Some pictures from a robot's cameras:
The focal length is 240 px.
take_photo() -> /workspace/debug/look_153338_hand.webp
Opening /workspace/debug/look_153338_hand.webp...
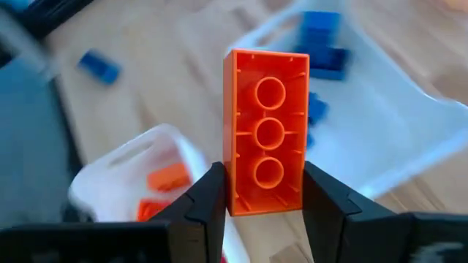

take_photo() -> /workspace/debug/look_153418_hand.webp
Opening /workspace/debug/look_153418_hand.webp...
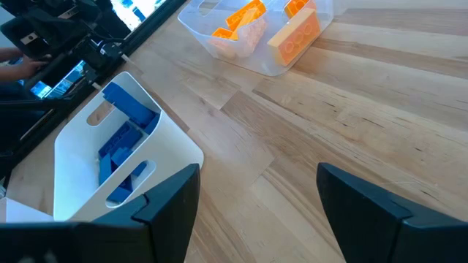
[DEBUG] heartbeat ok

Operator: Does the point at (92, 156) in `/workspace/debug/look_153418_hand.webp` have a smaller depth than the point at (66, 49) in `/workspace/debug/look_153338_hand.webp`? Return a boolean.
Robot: true
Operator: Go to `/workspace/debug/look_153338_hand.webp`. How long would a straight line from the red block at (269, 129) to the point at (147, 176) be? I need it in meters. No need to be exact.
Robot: 0.25 m
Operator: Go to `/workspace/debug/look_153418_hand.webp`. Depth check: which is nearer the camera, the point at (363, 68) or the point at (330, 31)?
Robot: the point at (363, 68)
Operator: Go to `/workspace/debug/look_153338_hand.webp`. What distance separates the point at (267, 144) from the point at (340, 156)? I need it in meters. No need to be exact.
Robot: 0.21 m
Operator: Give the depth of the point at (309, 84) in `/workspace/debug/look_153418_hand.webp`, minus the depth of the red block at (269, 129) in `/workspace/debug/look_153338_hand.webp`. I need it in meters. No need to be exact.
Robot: 0.17 m
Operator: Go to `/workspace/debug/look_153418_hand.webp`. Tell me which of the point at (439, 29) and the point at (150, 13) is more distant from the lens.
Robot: the point at (150, 13)
